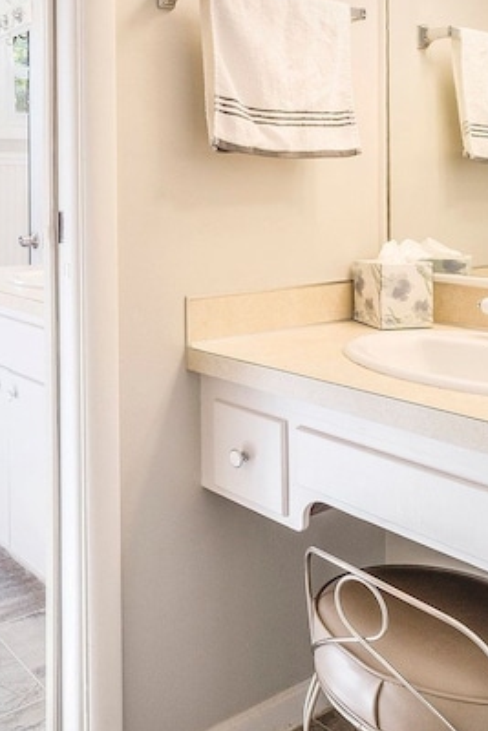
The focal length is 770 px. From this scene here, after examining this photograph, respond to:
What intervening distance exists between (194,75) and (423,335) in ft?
2.37

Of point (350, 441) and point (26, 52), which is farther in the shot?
point (26, 52)

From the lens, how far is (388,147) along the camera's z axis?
1.88 m

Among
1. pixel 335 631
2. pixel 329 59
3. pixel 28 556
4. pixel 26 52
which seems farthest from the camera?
pixel 26 52

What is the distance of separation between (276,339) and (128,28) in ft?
2.26

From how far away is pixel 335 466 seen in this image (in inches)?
52.9

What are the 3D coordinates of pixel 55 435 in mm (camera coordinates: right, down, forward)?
(-354, 124, 1453)

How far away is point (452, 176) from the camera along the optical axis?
1.81 m

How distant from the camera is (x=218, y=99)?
4.55 feet

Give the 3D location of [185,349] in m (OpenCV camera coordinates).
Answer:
(-0.12, -0.04, 1.53)

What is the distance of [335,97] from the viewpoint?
1.61 m

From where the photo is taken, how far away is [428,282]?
1781 mm

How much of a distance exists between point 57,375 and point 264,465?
404mm

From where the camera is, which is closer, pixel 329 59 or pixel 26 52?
pixel 329 59

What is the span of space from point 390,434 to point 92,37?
2.64ft

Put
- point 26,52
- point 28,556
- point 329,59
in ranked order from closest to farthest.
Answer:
1. point 329,59
2. point 28,556
3. point 26,52

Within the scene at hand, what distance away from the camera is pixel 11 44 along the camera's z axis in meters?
3.15

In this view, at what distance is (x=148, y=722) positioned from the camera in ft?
5.33

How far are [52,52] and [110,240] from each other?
0.36 m

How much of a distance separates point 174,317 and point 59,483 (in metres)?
0.38

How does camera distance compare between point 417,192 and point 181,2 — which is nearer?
point 181,2

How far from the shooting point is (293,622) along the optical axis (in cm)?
188

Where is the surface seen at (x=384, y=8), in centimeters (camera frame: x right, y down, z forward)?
(34, -85, 178)
